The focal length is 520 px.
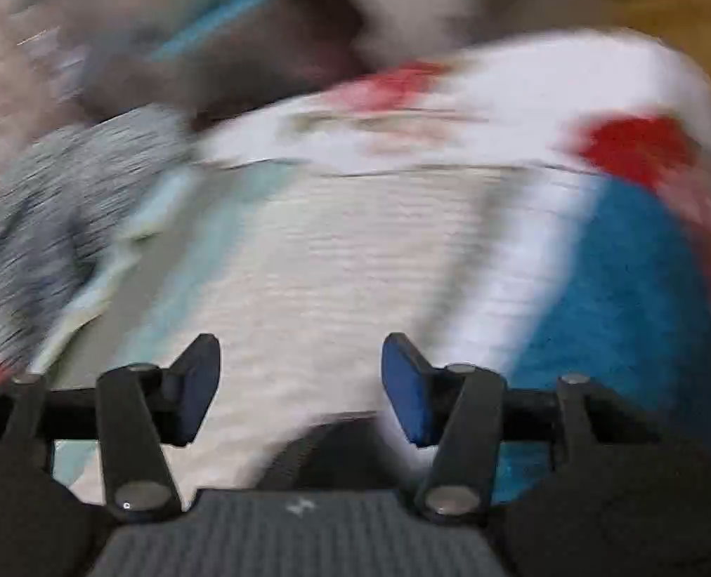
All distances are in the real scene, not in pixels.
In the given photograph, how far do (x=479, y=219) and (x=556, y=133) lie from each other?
0.081 metres

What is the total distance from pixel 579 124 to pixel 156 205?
59.3cm

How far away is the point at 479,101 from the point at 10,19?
1370mm

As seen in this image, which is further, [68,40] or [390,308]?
[68,40]

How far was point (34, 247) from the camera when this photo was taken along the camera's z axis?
71.7 cm

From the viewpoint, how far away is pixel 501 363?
243 mm

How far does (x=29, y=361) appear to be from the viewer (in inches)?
26.75

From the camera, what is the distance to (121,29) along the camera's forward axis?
2.956 ft

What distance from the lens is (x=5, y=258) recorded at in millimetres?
709

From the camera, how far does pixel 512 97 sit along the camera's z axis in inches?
14.54

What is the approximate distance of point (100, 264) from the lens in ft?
2.385

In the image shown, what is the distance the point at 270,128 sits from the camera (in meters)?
0.633

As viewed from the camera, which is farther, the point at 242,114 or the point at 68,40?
the point at 68,40

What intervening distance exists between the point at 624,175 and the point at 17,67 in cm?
147.2

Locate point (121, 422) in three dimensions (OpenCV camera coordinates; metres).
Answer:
(-0.035, 0.022, 0.073)

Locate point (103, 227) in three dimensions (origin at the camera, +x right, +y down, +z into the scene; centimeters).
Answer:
(-38.7, -8.9, 74.1)

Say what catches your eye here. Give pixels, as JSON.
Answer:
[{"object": "pants", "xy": [324, 459]}]

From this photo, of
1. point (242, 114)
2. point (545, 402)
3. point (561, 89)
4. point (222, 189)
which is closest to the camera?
point (545, 402)
